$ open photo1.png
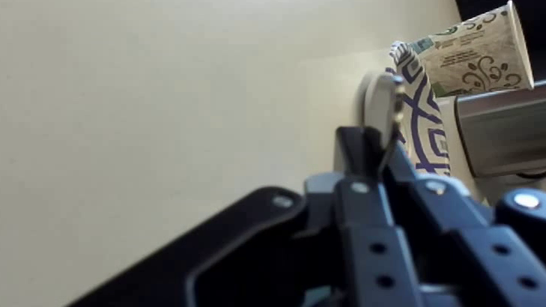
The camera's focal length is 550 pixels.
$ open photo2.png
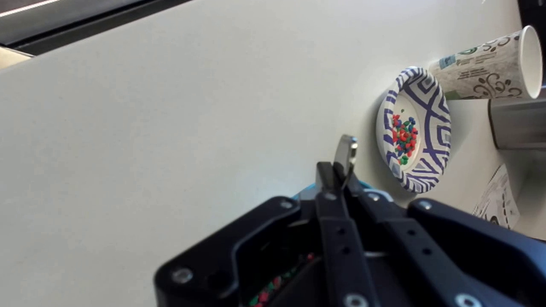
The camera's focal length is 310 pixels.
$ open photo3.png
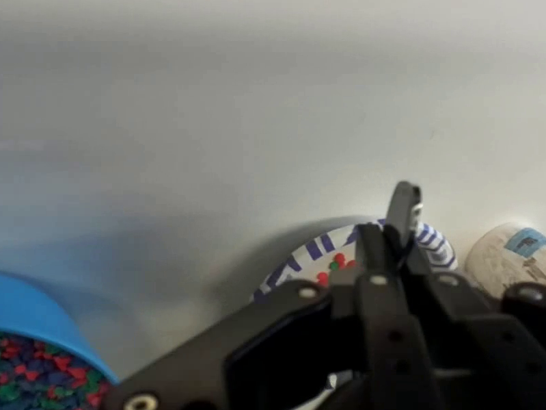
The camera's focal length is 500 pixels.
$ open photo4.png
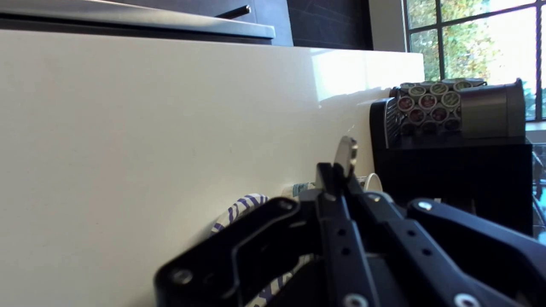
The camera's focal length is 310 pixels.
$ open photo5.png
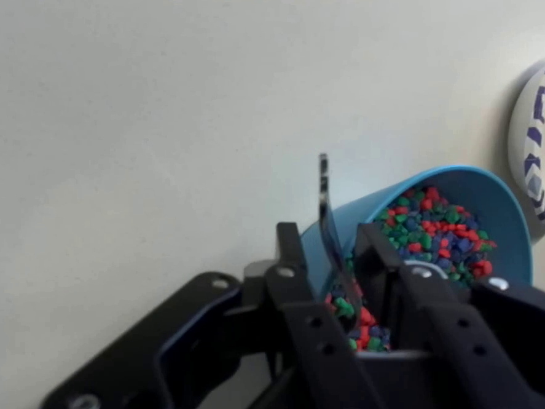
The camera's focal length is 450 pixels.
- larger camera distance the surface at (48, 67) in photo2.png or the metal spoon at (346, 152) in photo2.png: the surface at (48, 67) in photo2.png
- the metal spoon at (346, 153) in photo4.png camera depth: 15.0 centimetres
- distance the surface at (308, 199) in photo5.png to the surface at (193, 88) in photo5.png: 9.1 centimetres
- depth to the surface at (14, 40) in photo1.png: 17.1 centimetres
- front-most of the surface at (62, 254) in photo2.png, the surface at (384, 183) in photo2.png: the surface at (62, 254) in photo2.png
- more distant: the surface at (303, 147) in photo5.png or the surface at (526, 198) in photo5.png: the surface at (526, 198) in photo5.png
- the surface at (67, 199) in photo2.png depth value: 18.5 centimetres
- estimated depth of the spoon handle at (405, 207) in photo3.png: 14.9 centimetres
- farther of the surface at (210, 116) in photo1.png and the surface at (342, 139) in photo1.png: the surface at (210, 116) in photo1.png
